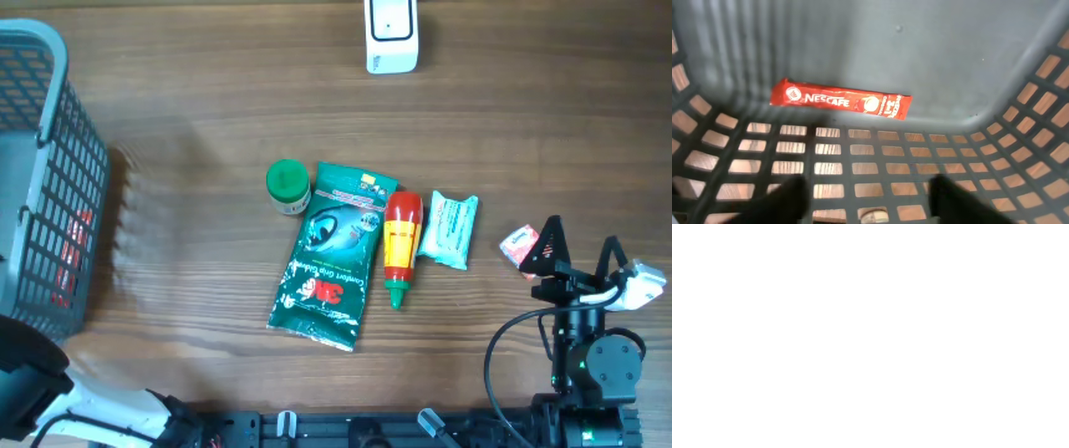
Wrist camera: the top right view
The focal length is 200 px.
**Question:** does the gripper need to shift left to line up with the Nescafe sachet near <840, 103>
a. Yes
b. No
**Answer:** a

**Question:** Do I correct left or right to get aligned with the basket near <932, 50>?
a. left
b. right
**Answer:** b

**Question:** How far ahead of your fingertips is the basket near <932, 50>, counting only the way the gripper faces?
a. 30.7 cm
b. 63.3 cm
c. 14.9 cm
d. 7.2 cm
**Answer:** c

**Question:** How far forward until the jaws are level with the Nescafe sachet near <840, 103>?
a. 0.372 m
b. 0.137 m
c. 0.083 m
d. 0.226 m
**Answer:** b

